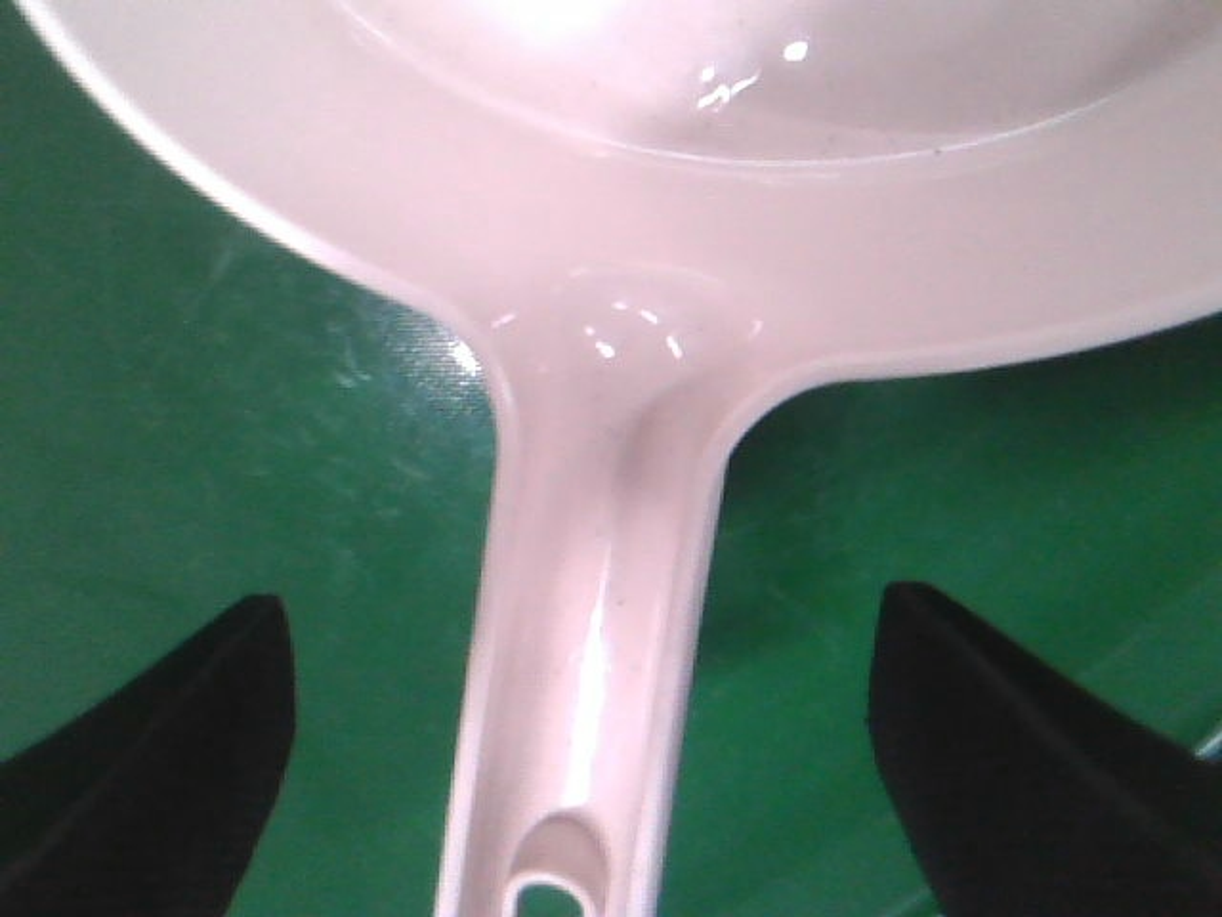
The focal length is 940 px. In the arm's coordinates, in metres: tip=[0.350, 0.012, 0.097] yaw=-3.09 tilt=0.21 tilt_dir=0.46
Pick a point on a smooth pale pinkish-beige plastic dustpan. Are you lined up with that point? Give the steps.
Smooth pale pinkish-beige plastic dustpan: at (680, 214)
Spot straight below the gripper: (585, 652)
Gap right in the picture ~ 0.004 m
Gap up in the picture ~ 0.044 m
Picture right, in the arm's axes = (cos(yaw), sin(yaw)) = (cos(-3.09), sin(-3.09)) = (-0.999, -0.052)
Picture up, in the arm's axes = (-sin(yaw), cos(yaw)) = (0.052, -0.999)
Move = gap right * picture right + gap up * picture up = 0.004 * (-0.999, -0.052) + 0.044 * (0.052, -0.999) = (-0.002, -0.044) m
Goal = tip + move = (0.350, 0.012) + (-0.002, -0.044) = (0.348, -0.032) m
Distance to move = sqrt((-0.002)**2 + (-0.044)**2) = 0.044 m
Lined up (within 0.02 m)? 0.044 >= 0.02, so no
